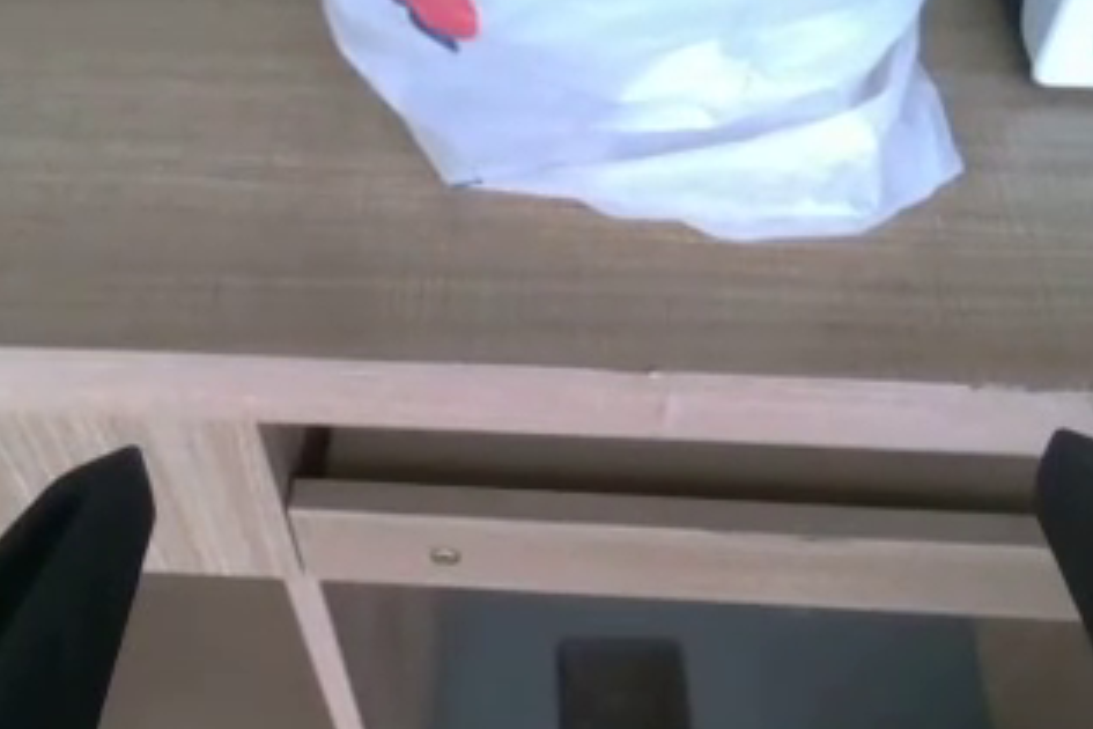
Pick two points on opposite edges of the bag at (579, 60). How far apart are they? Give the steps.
Physical size ≈ 14.0 cm
Endpoints: (348, 60), (917, 60)
Apparent size = 917 - 348 = 569 px
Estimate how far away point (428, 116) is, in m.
0.29
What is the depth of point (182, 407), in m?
0.31
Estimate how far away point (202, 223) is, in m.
0.32
